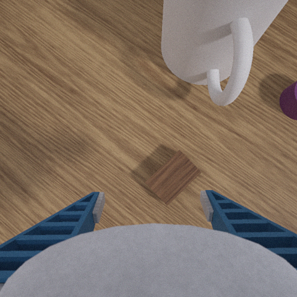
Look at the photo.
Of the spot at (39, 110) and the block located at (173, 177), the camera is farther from the spot at (39, 110).
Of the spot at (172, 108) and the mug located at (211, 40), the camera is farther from the spot at (172, 108).
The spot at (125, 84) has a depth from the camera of 20.8 centimetres.
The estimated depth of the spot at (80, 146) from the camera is 20.0 centimetres.
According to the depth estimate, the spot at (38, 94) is 20.8 centimetres from the camera.
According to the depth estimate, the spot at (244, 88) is 20.5 centimetres from the camera.
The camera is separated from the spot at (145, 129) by 20.2 centimetres.
